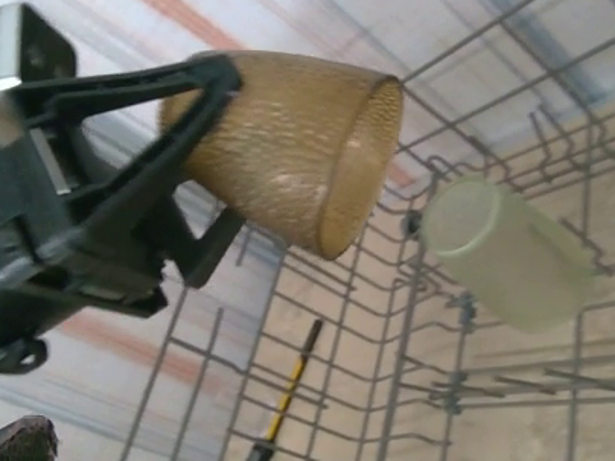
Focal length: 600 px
Can you tell how far the spot at (128, 280) is from the camera (millimeters)? 241
Can you tell how far the spot at (332, 411) is from the camera (millimeters)? 655
Can you tell how far the spot at (15, 15) is from the camera (millimeters)? 250
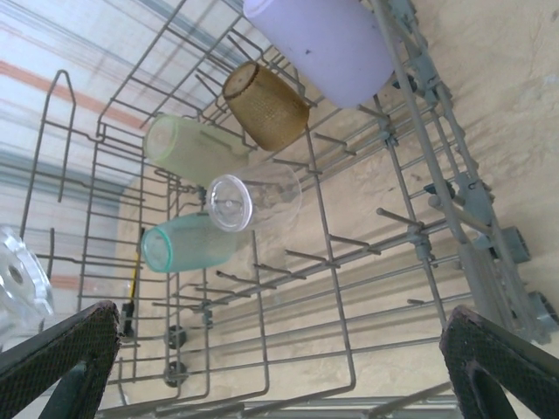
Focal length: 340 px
Can you tell how far the spot at (311, 54) is from the camera (millimeters)? 287
Can you tell how far the spot at (494, 57) is from the camera (millimeters)? 300
Can you tell how far the spot at (159, 161) is from the camera (millimeters)? 396
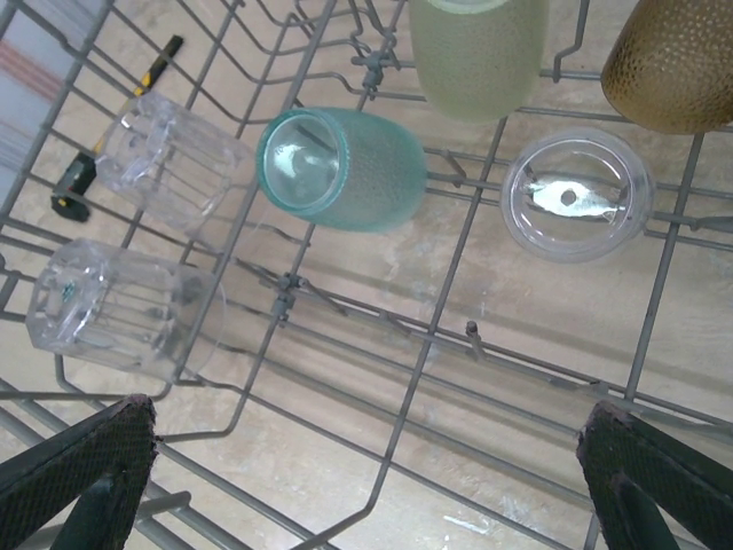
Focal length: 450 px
Can you tell how far the spot at (330, 390) is from the camera (millimeters)? 316
Can you tell how far the spot at (112, 488) is from the camera (millimeters)? 82
Can you tell how far the spot at (656, 226) is from the camera (millimeters)? 274
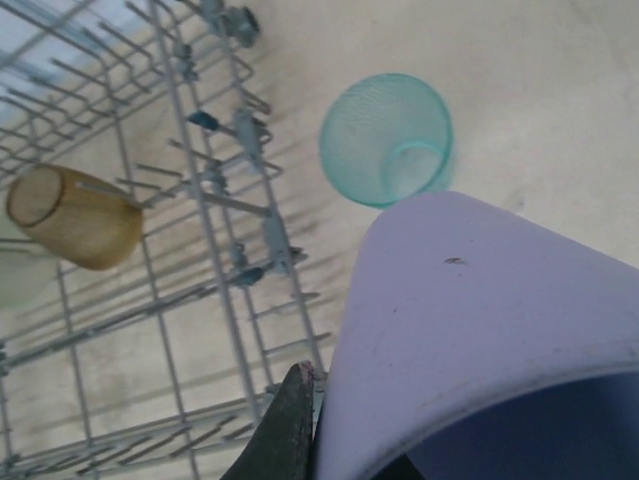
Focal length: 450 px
Can you tell how far the spot at (613, 142) is from the camera (millimeters)? 295
Can you tell how far the spot at (215, 452) is from the camera (millimeters)? 393
Can you tell how far the spot at (340, 251) is from the camera (millimeters)? 363
